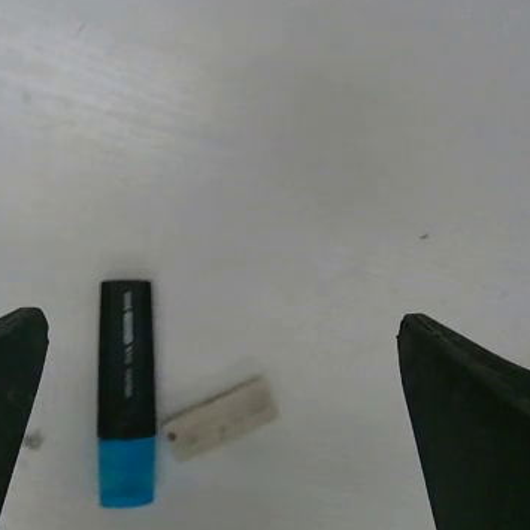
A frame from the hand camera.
What depth would a depth sensor at the camera report for the blue highlighter? Roughly is fine. Say it as you would aloud. Answer: Twenty-seven centimetres
For a 5.8 centimetres opening, is the blue highlighter narrow enough? Answer: Yes
I need the length of the blue highlighter. Roughly is fine. Say it as you would aloud. Answer: Ten centimetres
